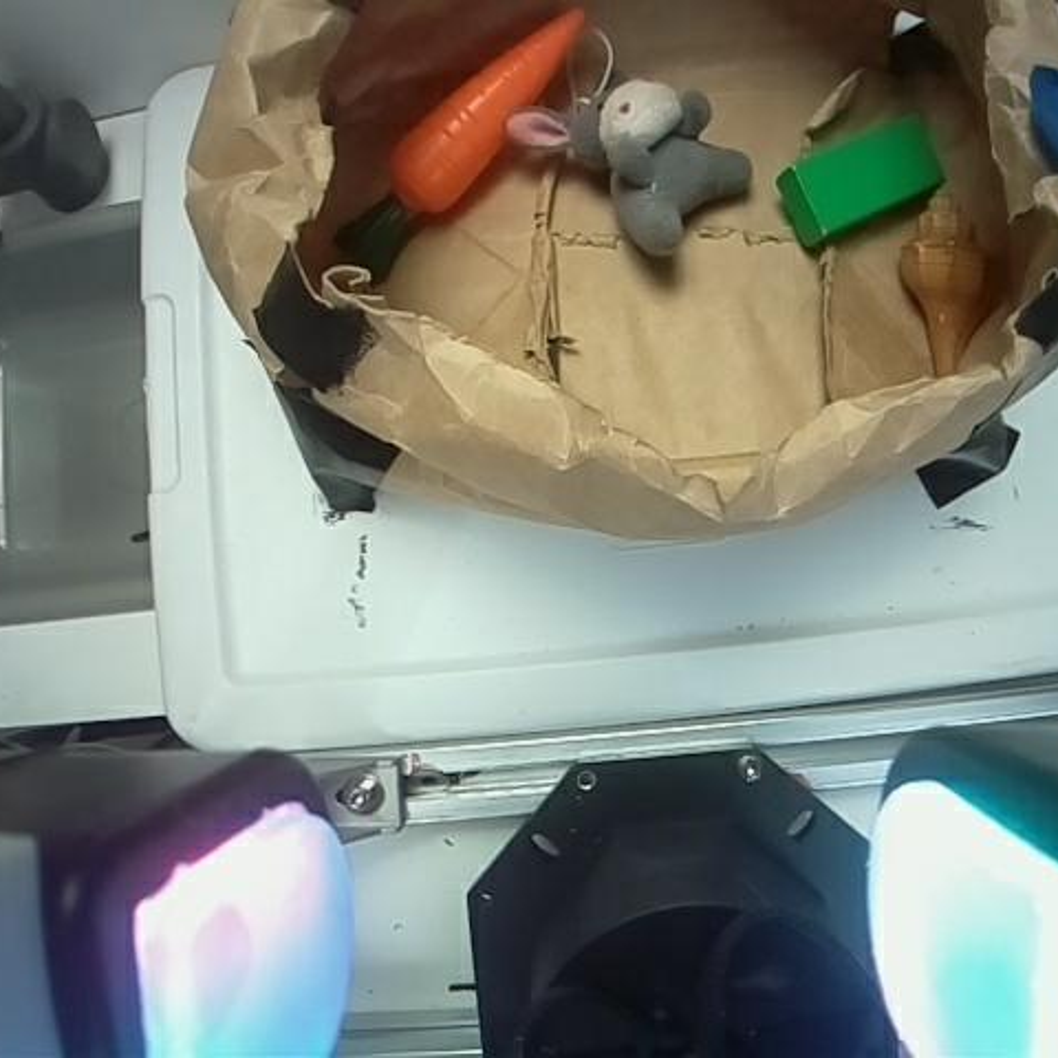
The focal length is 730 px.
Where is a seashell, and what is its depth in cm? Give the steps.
Pixel: (942, 276)
Endpoints: (911, 294), (1000, 262)
Size in pixels = √((1000 − 911)² + (294 − 262)²) = 95 px
Actual size ≈ 3.4 cm
Depth = focal length × actual size / size in pixels = 730 × 3.4 / 95 = 26.1 cm
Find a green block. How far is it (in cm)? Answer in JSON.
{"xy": [858, 184], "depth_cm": 26.6}
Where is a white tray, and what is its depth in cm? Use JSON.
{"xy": [640, 596], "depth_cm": 27.9}
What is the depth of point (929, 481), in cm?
27.6
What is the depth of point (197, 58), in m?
0.30
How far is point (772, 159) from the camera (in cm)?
28.7
